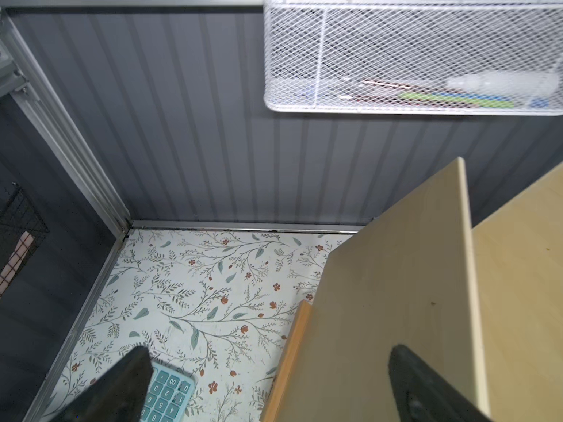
(1) How far forward along the tool axis does the thin plywood board at (340, 405) sit relative to the gripper's fingertips?
Solution: approx. 3.4 in
(2) Tell me the sideways offset of the thin plywood board at (340, 405) relative to the end effector.
Solution: 3.0 in to the right
(3) Estimate how far the calculator sits to the left or right of the gripper tips.
Solution: 6.5 in to the left
(4) From the tips of the fingers, how far forward along the approach axis is the calculator?
Solution: approx. 7.6 in
